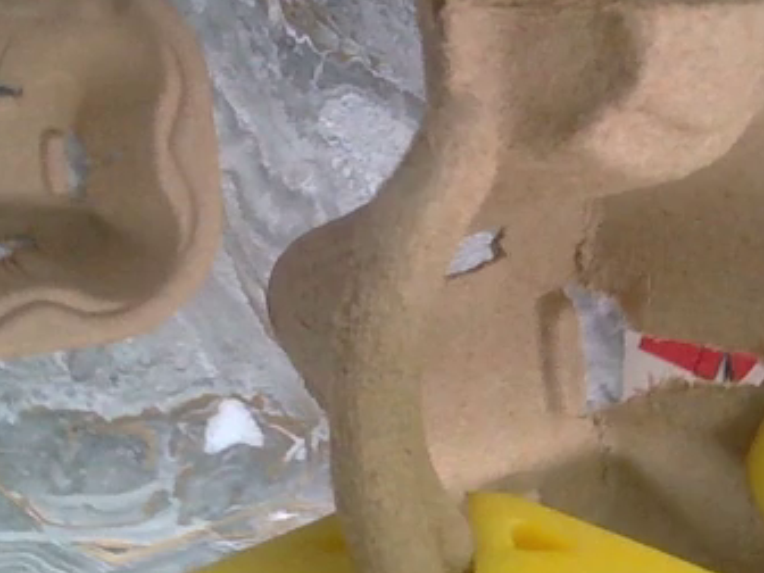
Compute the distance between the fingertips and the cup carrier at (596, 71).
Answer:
0.051 m
